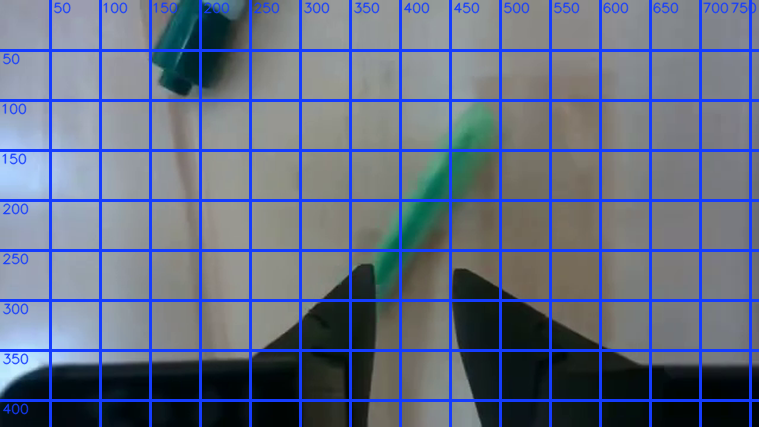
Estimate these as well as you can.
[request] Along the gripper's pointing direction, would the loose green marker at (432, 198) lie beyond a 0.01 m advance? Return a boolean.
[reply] true
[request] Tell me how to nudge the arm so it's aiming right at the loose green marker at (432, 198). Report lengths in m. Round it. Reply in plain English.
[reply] Move 0.01 m to the right and 0.02 m up to align with the loose green marker at (432, 198).
